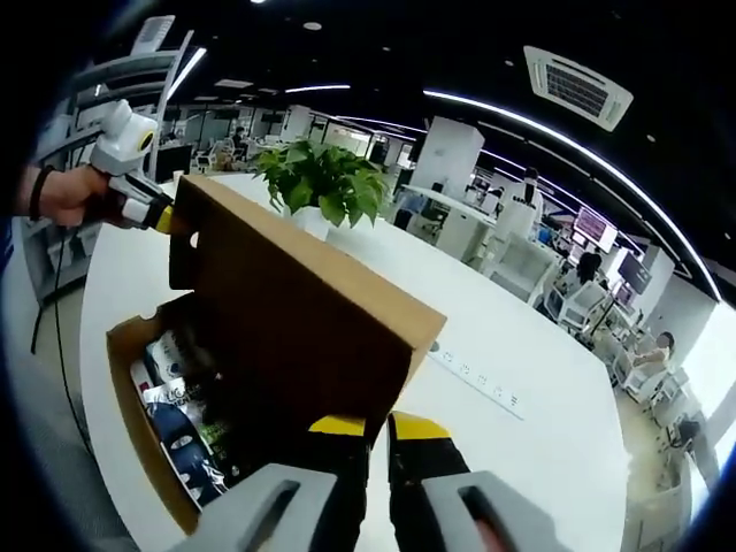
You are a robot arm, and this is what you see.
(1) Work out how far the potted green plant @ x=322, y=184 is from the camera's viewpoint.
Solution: 53.1 centimetres
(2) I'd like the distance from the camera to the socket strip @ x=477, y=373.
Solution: 44.1 centimetres
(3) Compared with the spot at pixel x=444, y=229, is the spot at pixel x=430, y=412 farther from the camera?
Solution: no
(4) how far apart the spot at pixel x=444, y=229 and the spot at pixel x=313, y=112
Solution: 545.6 centimetres
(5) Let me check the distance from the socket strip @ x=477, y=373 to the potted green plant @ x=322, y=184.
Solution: 54.8 centimetres
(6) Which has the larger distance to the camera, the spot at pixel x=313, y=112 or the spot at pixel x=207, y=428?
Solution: the spot at pixel x=313, y=112
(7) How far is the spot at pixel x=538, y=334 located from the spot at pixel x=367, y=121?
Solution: 657.3 centimetres
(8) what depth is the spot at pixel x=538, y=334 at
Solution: 67.1 centimetres
